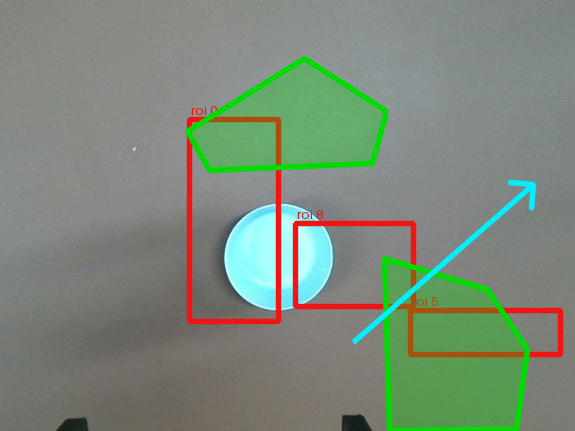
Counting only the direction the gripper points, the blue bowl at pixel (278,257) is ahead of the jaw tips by fourteen inches.
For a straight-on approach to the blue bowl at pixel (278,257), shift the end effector two inches right and one inch up.
